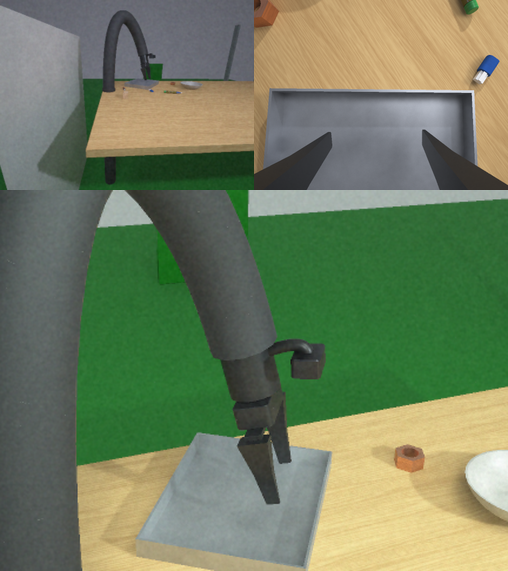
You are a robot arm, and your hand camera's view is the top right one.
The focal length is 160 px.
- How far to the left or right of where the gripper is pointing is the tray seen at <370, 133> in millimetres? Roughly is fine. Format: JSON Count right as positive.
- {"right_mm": -12}
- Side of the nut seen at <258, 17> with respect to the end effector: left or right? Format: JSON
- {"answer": "left"}
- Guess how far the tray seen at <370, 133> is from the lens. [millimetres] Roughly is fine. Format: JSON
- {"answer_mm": 205}
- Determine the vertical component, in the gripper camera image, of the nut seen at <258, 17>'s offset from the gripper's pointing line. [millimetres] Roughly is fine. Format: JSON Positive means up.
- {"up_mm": 132}
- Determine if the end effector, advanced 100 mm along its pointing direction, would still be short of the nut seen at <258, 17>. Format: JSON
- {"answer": false}
